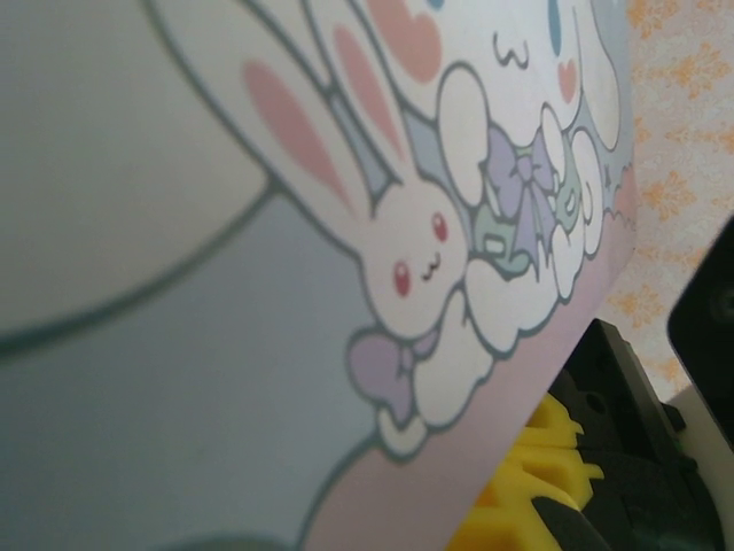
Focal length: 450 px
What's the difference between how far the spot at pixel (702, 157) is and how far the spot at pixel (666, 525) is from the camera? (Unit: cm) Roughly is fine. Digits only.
42

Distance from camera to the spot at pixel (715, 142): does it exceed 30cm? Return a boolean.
true

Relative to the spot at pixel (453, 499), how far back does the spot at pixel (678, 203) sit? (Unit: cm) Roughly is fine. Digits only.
48

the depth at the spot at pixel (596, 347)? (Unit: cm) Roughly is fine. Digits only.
14

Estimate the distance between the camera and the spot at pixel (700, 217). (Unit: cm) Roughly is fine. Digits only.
53

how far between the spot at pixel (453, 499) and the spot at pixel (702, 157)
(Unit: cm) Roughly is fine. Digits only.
63

